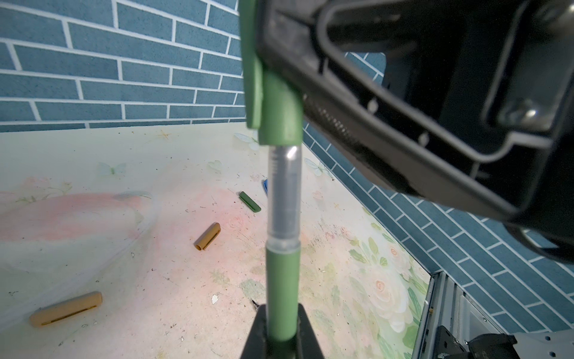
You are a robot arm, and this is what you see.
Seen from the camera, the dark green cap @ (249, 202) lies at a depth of 45.2 centimeters.
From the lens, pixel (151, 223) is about 34.0 centimeters away.
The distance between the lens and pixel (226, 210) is 42.1 centimeters.
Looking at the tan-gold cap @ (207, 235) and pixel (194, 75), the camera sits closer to the tan-gold cap @ (207, 235).
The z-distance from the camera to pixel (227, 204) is 42.9 centimeters.
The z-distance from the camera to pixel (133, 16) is 33.4 centimeters.
